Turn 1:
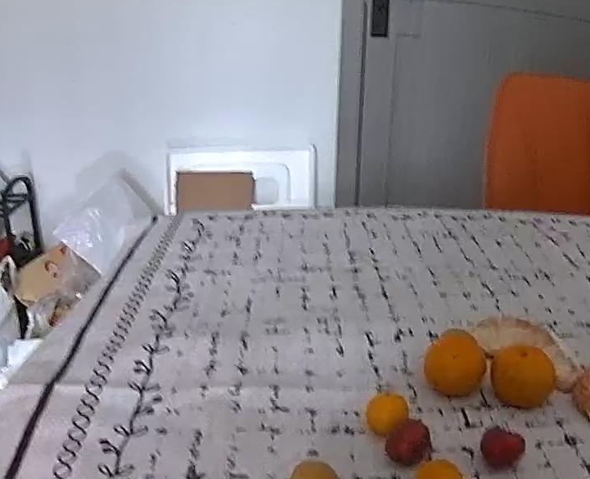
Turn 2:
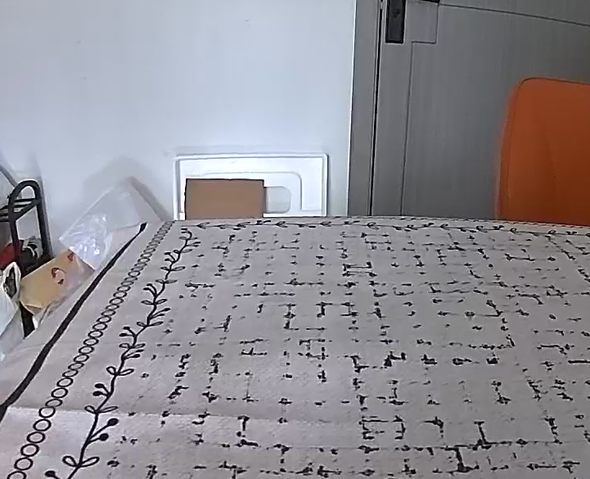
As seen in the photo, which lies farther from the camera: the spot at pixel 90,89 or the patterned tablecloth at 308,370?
I think the spot at pixel 90,89.
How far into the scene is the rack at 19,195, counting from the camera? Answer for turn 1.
1.848 m, roughly.
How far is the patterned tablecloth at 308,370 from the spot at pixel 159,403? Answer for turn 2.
Roughly 0.094 m in a straight line.
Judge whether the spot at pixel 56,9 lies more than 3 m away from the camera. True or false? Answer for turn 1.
False
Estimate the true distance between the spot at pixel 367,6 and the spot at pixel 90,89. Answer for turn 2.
Approximately 0.867 m.
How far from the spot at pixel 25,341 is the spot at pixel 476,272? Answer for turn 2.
I'd say 0.376 m.
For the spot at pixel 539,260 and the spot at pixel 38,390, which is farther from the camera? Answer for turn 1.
The spot at pixel 539,260 is the more distant one.
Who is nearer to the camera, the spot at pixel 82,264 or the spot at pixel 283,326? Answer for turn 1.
The spot at pixel 283,326 is the nearer one.
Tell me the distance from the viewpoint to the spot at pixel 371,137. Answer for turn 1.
About 1.885 m.
